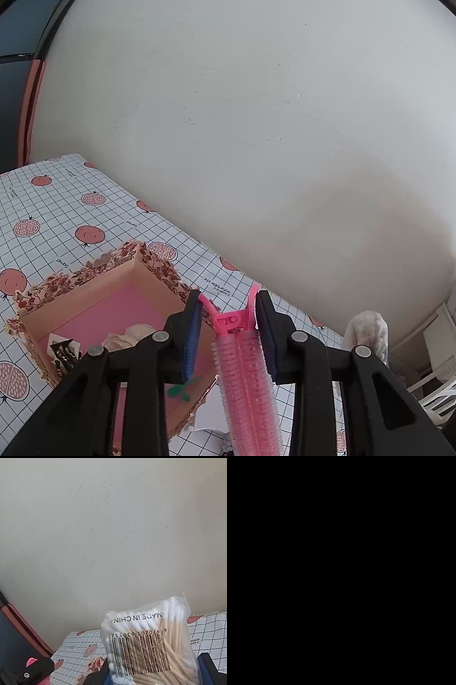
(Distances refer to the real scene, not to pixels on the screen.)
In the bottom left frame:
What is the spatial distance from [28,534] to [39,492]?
0.791ft

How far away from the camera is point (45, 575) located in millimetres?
933

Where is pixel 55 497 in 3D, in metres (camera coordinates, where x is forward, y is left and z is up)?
(0.632, 0.219, 0.271)

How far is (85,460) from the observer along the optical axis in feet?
1.629

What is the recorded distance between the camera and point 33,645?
1564 millimetres

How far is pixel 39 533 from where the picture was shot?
786mm

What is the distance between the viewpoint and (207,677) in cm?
7.5

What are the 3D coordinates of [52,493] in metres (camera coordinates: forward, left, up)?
(0.627, 0.231, 0.289)

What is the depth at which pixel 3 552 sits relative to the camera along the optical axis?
3.646ft

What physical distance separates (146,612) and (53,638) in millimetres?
1480

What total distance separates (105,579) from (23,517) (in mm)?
503

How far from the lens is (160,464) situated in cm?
39.9

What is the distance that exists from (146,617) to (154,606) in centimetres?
1.0

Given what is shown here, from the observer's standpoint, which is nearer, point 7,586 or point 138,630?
point 138,630

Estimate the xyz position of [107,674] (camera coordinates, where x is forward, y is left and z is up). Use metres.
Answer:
(0.092, 0.005, -0.054)

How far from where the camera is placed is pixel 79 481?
1.787ft

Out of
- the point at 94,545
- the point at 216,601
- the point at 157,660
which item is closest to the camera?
the point at 157,660

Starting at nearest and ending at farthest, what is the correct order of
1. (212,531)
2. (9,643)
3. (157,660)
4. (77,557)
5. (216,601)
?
(157,660) → (212,531) → (216,601) → (77,557) → (9,643)

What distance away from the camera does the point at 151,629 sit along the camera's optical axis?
10.6cm

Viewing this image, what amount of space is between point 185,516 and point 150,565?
0.189 m

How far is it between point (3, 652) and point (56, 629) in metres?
0.598

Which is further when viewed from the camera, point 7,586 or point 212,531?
point 7,586

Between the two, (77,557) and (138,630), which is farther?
(77,557)
